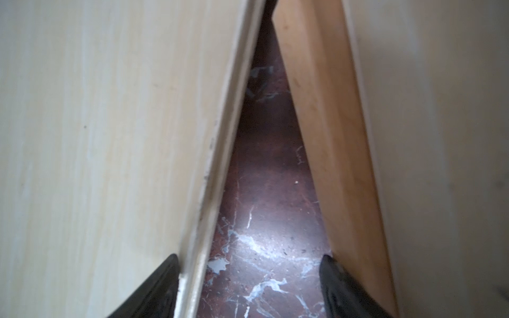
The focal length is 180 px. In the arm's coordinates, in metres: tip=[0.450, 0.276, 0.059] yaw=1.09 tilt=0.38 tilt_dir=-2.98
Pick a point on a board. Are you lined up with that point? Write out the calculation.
Board: pixel (124, 77)
Spot straight below the gripper: (264, 219)
Error right in the image ~ -0.075 m
Error up in the image ~ 0.093 m
Image right, in the arm's axes = (cos(yaw), sin(yaw)) = (cos(1.09), sin(1.09)) = (0.462, 0.887)
Image up, in the arm's axes = (-sin(yaw), cos(yaw)) = (-0.887, 0.462)
Move = error right * image right + error up * image up = -0.075 * (0.462, 0.887) + 0.093 * (-0.887, 0.462) = (-0.117, -0.024) m
Target = tip + move = (0.450, 0.276) + (-0.117, -0.024) = (0.333, 0.252) m
Distance to move = sqrt((-0.117)**2 + (-0.024)**2) = 0.119 m
Lined up (within 0.02 m)? 0.119 >= 0.02, so no
